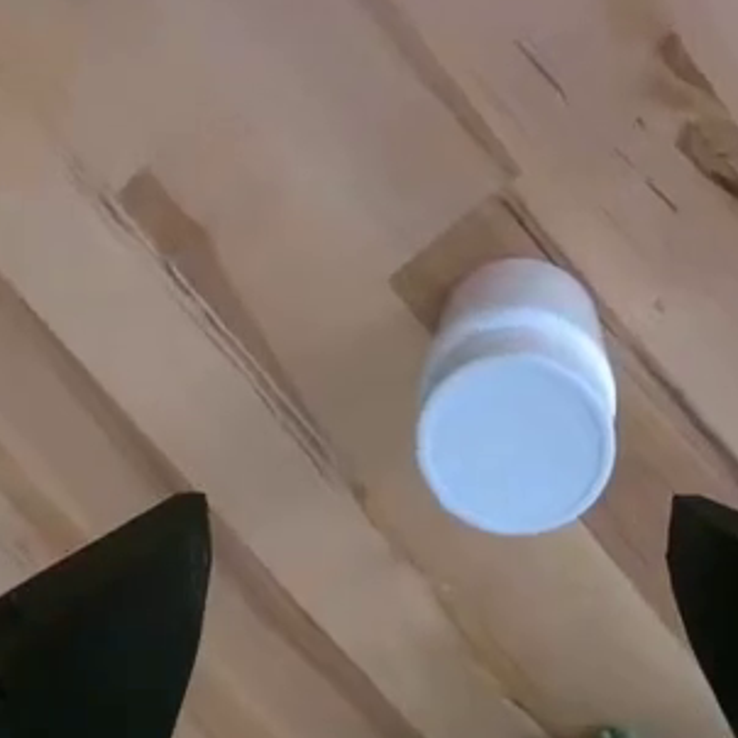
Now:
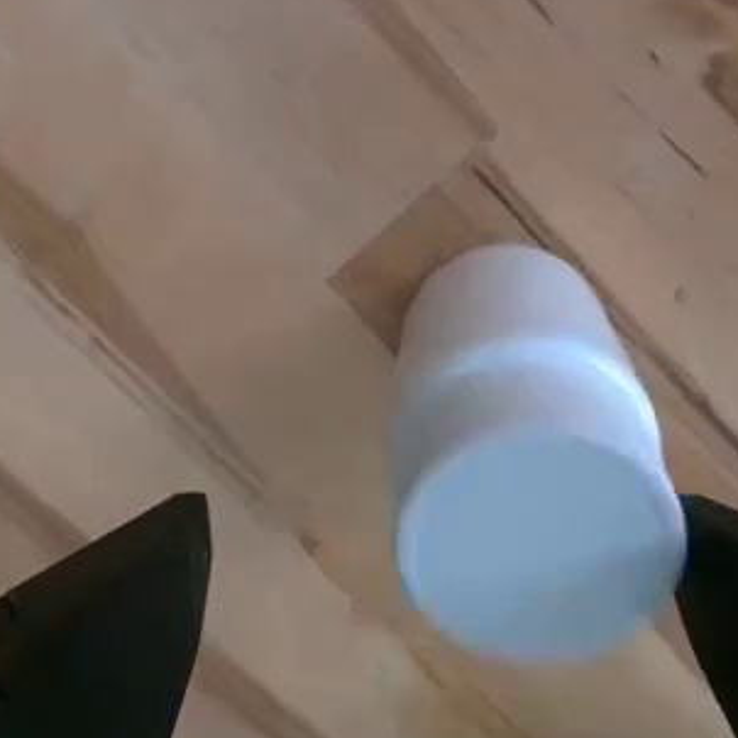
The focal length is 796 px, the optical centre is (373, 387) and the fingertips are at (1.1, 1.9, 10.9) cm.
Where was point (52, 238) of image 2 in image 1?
[184, 236]
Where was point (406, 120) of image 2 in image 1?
[454, 162]
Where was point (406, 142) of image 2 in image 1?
[452, 179]
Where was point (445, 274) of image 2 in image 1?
[475, 278]
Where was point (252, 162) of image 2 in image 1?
[337, 187]
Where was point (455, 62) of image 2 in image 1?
[493, 122]
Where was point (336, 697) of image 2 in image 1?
[372, 634]
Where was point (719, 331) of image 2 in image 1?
[690, 336]
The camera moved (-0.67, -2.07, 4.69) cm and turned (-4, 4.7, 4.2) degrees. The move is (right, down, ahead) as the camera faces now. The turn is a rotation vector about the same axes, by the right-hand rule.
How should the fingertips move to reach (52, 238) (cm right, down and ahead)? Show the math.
Same point in image 1: (184, 236)
Lens distortion: small
With the camera's turn undone = (184, 236) rotated by (4, -4.7, -4.2) degrees = (97, 191)
Disparity in y = 191 - 238 = -47 px
Pixels from centre = 191 - 387 = -196 px
Depth = (focal length * move down - pixels from centre * move ahead) / disparity = (796 * (-2.07) - (-196) * 4.69) / (-47) = (-1647.72 - (-919.24)) / (-47) = -728.48 / (-47) = 15.5 cm
Right of the camera = (x - centre x) * depth / focal length = (52 - 373) * 15.5 / 796 = -6.3 cm
Down from the camera = (y - centre y) * depth / focal length = (238 - 387) * 15.5 / 796 = -2.9 cm
Offset = (right, down, depth) - fingertips = (-6.3, -2.9, 15.5) - (1.1, 1.9, 10.9) = (-7.4, -4.8, 4.6) cm
Between the fingers? no
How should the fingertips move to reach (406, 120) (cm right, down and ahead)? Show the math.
Same point in image 1: (454, 162)
Lens distortion: small
With the camera's turn undone = (454, 162) rotated by (4, -4.7, -4.2) degrees = (371, 99)
Disparity in x = 371 - 406 = -35 px
Pixels from centre = 371 - 373 = -2 px
Depth = (focal length * move right - pixels from centre * move ahead) / disparity = (796 * (-0.67) - (-2) * 4.69) / (-35) = (-533.32 - (-9.38)) / (-35) = -523.94 / (-35) = 15.0 cm
Right of the camera = (x - centre x) * depth / focal length = (406 - 373) * 15.0 / 796 = 0.6 cm
Down from the camera = (y - centre y) * depth / focal length = (120 - 387) * 15.0 / 796 = -5.0 cm
Offset = (right, down, depth) - fingertips = (0.6, -5.0, 15.0) - (1.1, 1.9, 10.9) = (-0.5, -6.9, 4.1) cm
Between the fingers? no
